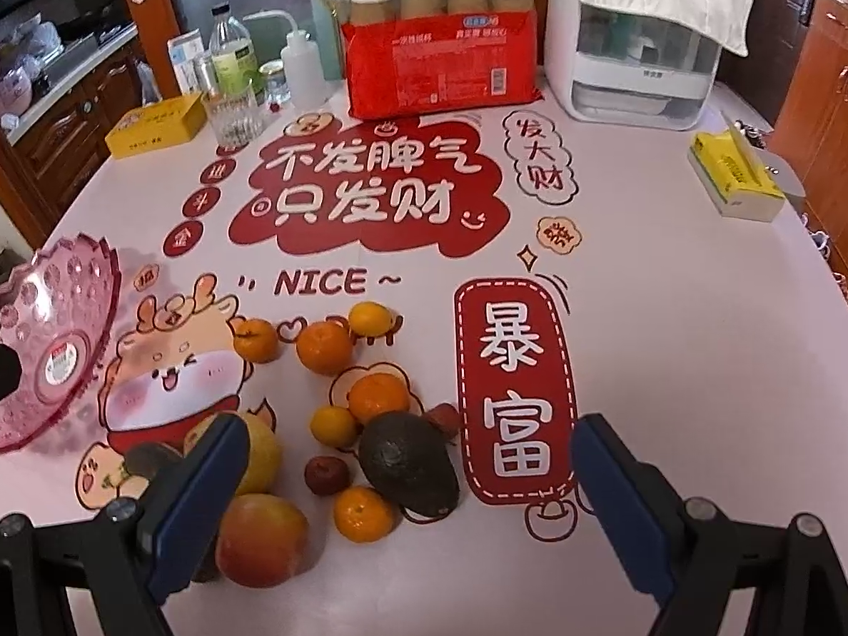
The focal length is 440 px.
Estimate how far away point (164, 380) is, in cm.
36.4
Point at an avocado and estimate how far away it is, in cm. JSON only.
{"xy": [402, 453], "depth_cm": 26.3}
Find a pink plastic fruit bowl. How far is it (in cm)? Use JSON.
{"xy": [53, 311], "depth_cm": 40.3}
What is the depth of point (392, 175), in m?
0.52
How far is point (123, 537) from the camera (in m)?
0.06
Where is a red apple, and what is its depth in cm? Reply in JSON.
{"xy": [263, 534], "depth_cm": 22.7}
